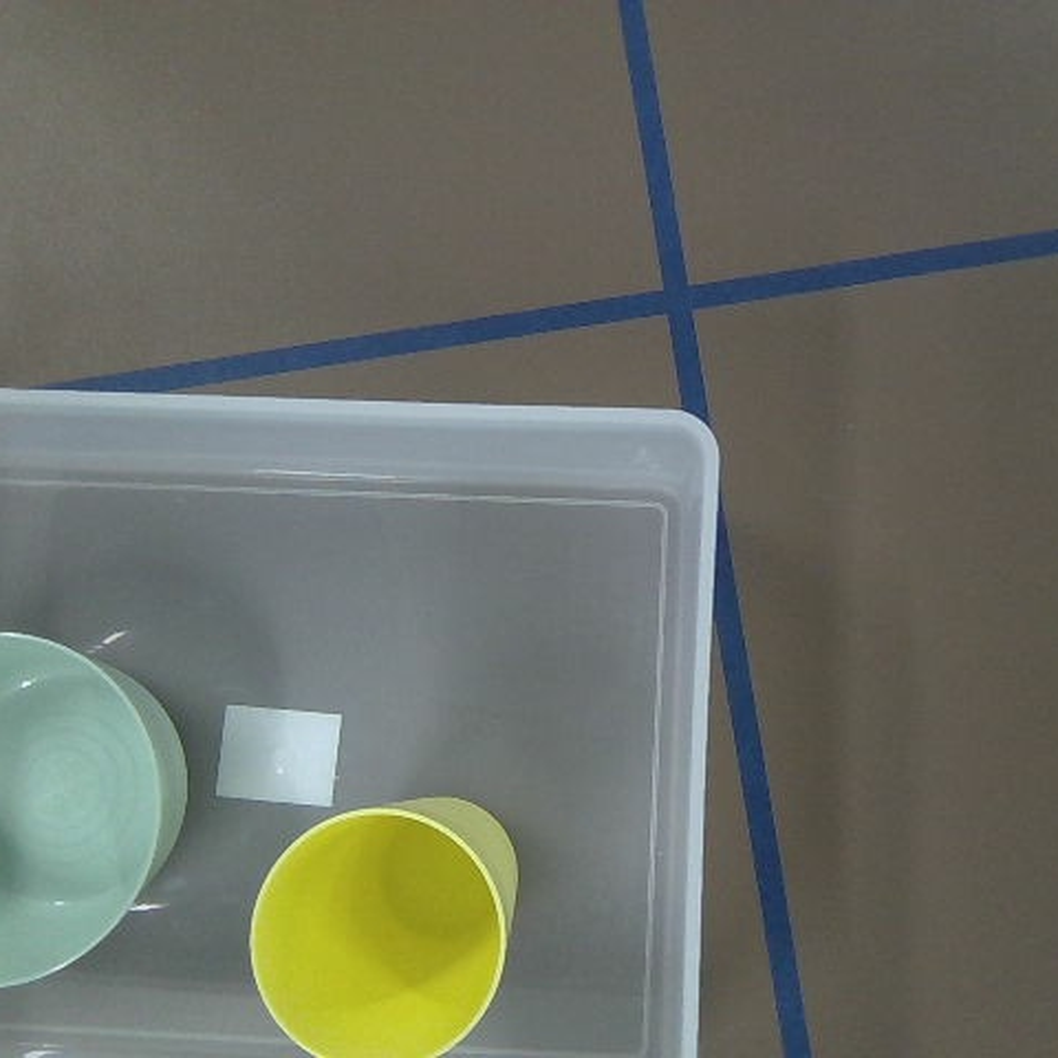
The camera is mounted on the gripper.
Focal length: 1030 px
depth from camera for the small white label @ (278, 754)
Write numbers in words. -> Forty centimetres
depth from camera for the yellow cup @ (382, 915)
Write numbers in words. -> Thirty-eight centimetres
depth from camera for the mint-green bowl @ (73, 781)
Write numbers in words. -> Thirty-nine centimetres
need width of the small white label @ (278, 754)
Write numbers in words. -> Four centimetres
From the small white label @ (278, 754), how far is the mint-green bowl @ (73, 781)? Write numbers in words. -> Eight centimetres
